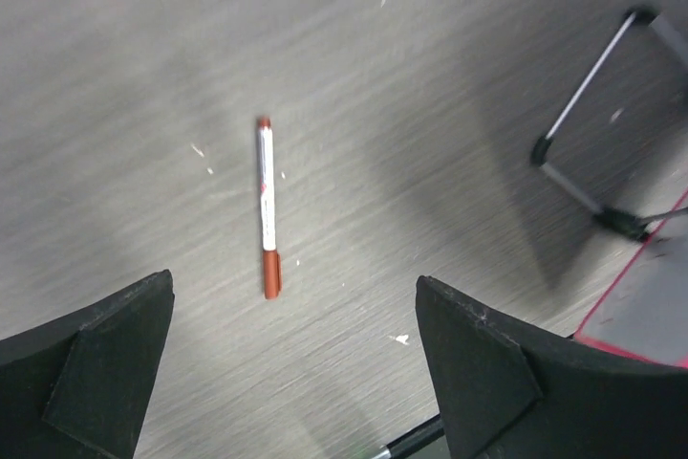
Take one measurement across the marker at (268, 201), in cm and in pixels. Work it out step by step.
Real size ≈ 14.5 cm
Edge pixels: (264, 116), (273, 298)
Apparent size = √((273 - 264)² + (298 - 116)²) = 182 px
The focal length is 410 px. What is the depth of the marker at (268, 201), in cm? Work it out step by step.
Distance from the camera = focal length · real size / apparent size = 410 · 14.5 / 182 = 32.7 cm
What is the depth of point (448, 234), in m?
0.366
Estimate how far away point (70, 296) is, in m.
0.315
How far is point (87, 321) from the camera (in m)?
0.095
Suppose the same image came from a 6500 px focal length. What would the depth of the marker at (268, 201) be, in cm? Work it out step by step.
Distance from the camera = focal length · real size / apparent size = 6500 · 14.5 / 182 = 517.9 cm
